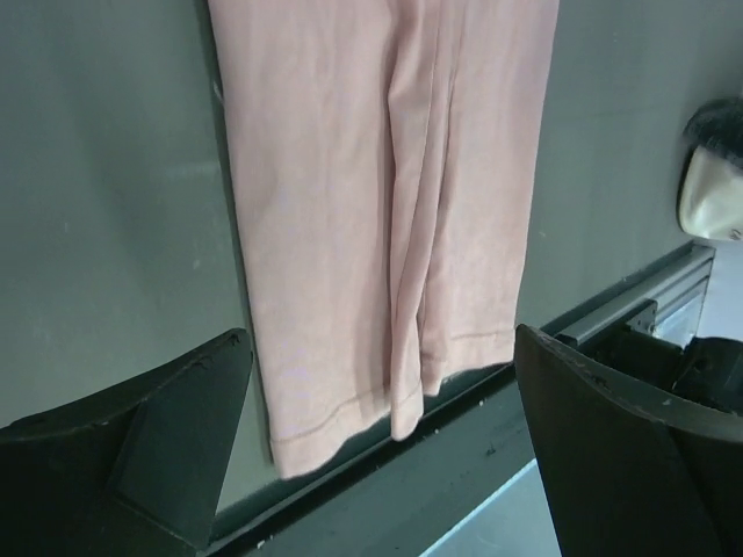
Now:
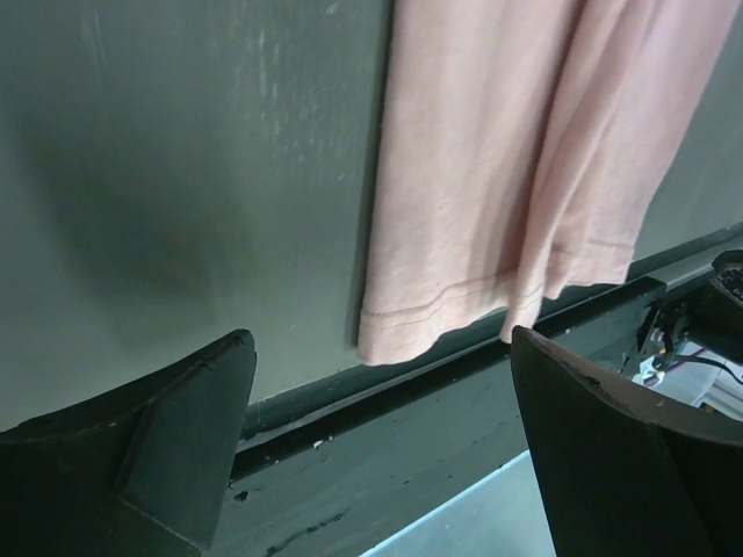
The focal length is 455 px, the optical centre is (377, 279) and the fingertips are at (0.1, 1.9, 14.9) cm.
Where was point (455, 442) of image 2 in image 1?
[396, 517]
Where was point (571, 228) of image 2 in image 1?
[435, 339]
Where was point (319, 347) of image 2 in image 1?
[243, 471]
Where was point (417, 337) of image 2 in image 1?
[318, 450]
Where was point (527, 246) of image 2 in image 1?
[393, 365]
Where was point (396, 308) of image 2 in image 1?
[294, 433]
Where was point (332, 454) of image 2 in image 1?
[276, 550]
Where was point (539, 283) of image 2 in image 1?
[411, 390]
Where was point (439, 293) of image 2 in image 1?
[331, 412]
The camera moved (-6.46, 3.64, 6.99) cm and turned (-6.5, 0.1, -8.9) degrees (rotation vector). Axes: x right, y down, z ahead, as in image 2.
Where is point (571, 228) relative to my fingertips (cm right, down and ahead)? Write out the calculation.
Match in image 1: (435, 339)
Lens distortion: small
With the camera's turn undone = (435, 339) rotated by (6.5, -0.1, 8.9) degrees = (428, 295)
Shift in x = 428 - 571 = -143 px
Pixels from centre = 428 - 377 = 51 px
Depth = (focal length × move right - pixels from centre × move ahead) / shift = (455 × (-6.46) - 51 × 6.99) / (-143) = (-2939.3 - 356.49) / (-143) = -3295.79 / (-143) = 23.0 cm
Right of the camera = (x - centre x) × depth / focal length = (571 - 377) × 23.0 / 455 = 9.8 cm
Down from the camera = (y - centre y) × depth / focal length = (228 - 279) × 23.0 / 455 = -2.6 cm
Offset = (right, down, depth) - fingertips = (9.8, -2.6, 23.0) - (0.1, 1.9, 14.9) = (9.7, -4.5, 8.1) cm
Between the fingers? no
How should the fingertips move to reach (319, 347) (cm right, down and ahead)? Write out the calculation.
Match in image 1: (243, 471)
Lens distortion: small
With the camera's turn undone = (243, 471) rotated by (6.5, -0.1, 8.9) degrees = (224, 391)
Shift in x = 224 - 319 = -95 px
Pixels from centre = 224 - 377 = -153 px
Depth = (focal length × move right - pixels from centre × move ahead) / shift = (455 × (-6.46) - (-153) × 6.99) / (-95) = (-2939.3 - (-1069.47)) / (-95) = -1869.83 / (-95) = 19.7 cm
Right of the camera = (x - centre x) × depth / focal length = (319 - 377) × 19.7 / 455 = -2.5 cm
Down from the camera = (y - centre y) × depth / focal length = (347 - 279) × 19.7 / 455 = 2.9 cm
Offset = (right, down, depth) - fingertips = (-2.5, 2.9, 19.7) - (0.1, 1.9, 14.9) = (-2.6, 1.0, 4.8) cm
Between the fingers? no
